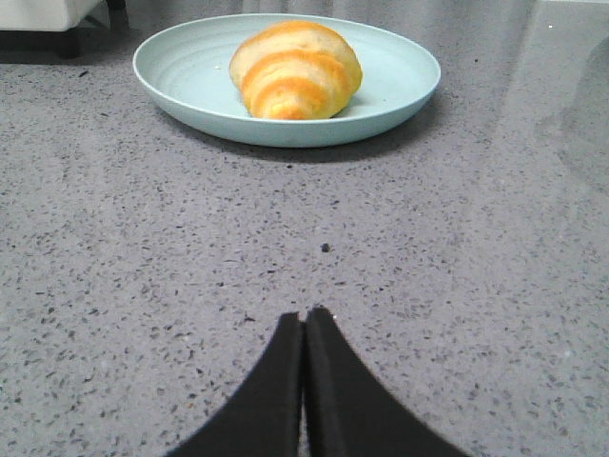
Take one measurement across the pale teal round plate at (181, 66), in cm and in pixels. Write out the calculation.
True size ≈ 19.1 cm
Edge pixels: (137, 76), (436, 85)
Apparent size = √((436 − 137)² + (85 − 76)²) = 299 px
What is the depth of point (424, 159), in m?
0.272
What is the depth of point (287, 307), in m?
0.177
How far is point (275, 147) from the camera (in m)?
0.275
